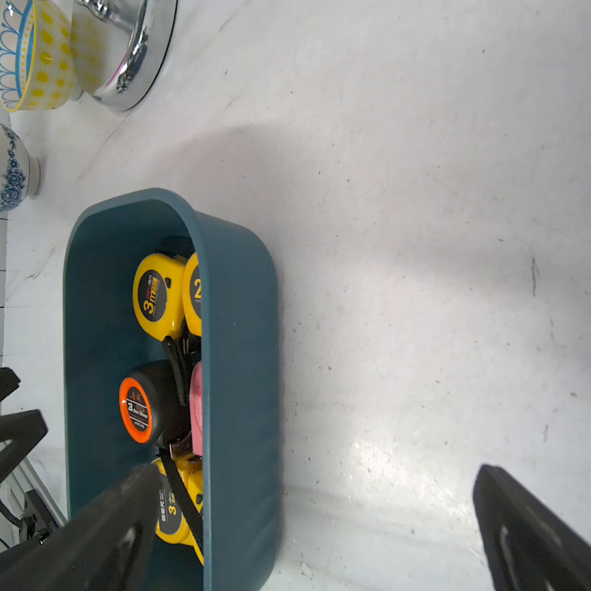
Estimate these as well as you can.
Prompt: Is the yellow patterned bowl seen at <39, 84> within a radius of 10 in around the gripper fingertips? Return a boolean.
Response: False

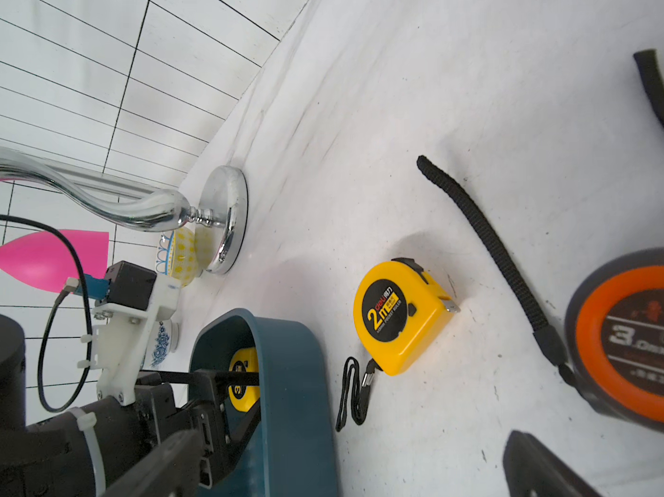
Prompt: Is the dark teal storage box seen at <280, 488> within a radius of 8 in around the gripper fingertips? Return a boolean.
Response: True

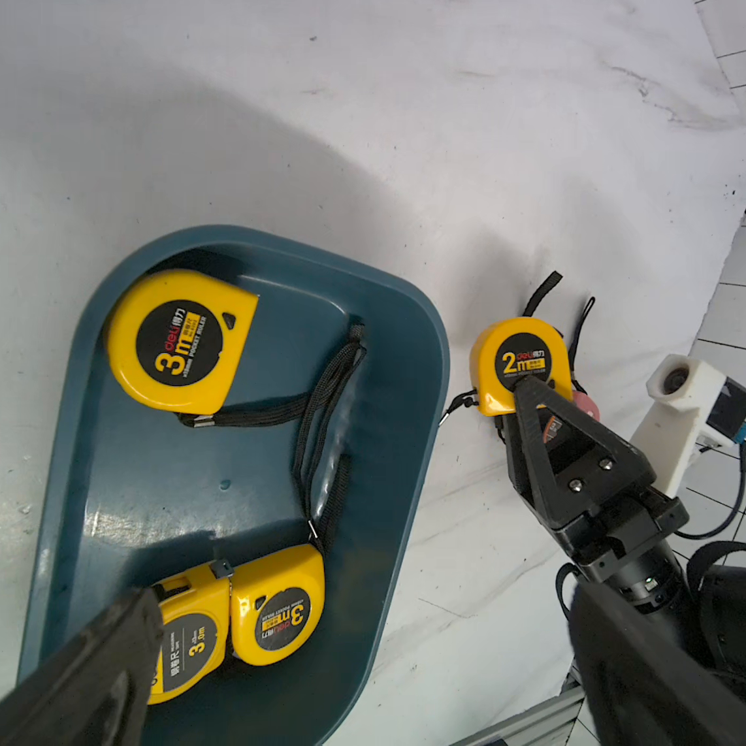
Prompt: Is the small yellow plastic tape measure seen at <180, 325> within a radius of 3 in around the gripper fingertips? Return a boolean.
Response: False

